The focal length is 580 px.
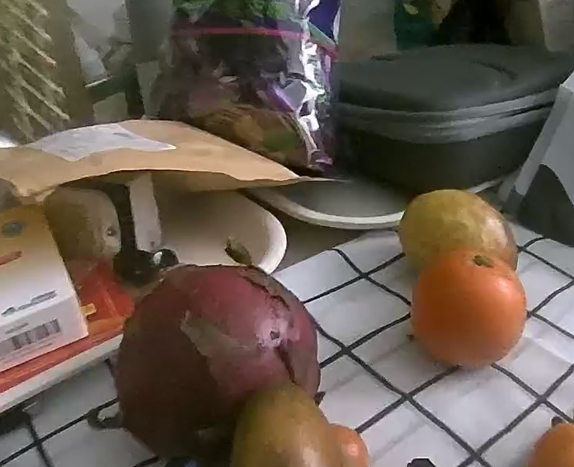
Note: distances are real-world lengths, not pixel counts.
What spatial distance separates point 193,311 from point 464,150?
21.7cm

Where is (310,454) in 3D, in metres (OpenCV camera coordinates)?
(0.006, 0.059, 0.147)

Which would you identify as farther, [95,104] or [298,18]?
[95,104]

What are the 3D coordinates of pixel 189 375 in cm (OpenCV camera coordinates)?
(-3.1, 4.3, 17.3)

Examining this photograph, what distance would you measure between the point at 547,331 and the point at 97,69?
0.592 metres

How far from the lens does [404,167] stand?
34.8cm

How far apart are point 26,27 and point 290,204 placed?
209 mm

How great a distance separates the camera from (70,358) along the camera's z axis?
240 mm

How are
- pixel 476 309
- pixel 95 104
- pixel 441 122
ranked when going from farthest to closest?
pixel 95 104, pixel 441 122, pixel 476 309

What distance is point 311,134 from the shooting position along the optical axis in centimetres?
35.6

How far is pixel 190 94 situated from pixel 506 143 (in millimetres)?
205

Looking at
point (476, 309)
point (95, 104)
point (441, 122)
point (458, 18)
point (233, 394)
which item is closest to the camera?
point (233, 394)

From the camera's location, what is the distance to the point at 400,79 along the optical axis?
1.201 ft

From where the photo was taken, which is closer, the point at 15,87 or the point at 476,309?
the point at 476,309

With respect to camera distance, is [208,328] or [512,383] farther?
[512,383]

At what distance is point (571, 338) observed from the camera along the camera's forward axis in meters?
0.258

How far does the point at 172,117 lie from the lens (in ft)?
1.262

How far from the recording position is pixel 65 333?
257 millimetres

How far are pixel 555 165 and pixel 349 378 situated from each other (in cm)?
20.5

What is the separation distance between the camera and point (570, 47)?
481 millimetres

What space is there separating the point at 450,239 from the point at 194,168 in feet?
0.413

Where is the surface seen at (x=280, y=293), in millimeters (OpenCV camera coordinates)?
(-2, 21, 200)

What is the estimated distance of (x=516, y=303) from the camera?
231 millimetres
